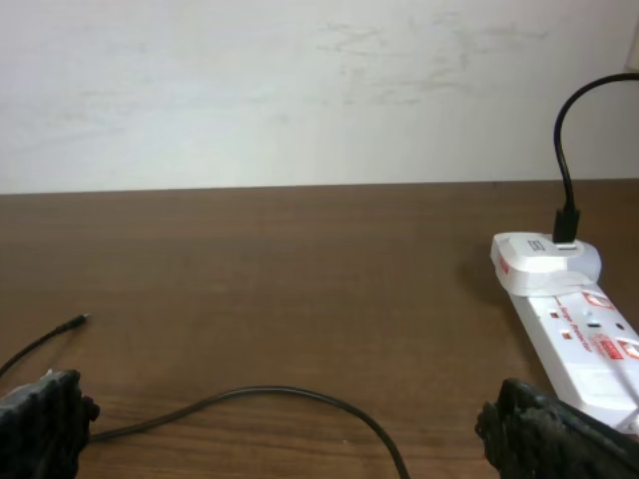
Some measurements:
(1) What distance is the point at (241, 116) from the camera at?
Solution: Measured from the camera, the point at (241, 116) is 23.1 inches away.
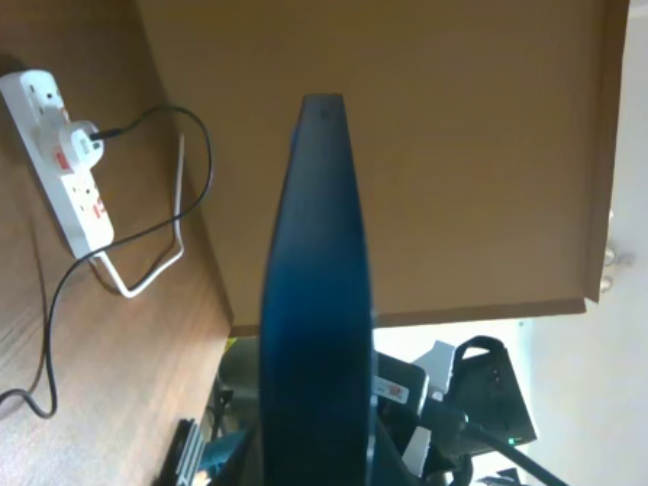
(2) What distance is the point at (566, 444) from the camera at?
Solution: Measured from the camera, the point at (566, 444) is 133.4 inches away.
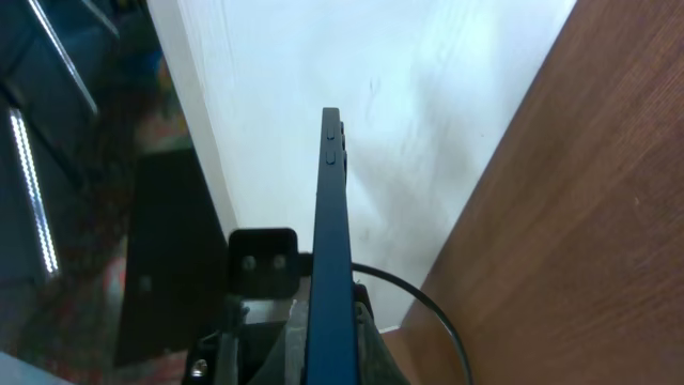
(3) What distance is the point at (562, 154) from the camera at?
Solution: Measured from the camera, the point at (562, 154) is 15.1 inches away.
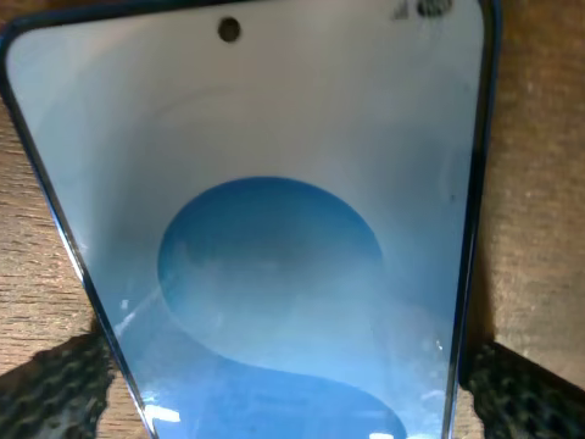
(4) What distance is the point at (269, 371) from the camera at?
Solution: Measured from the camera, the point at (269, 371) is 3.6 inches away.
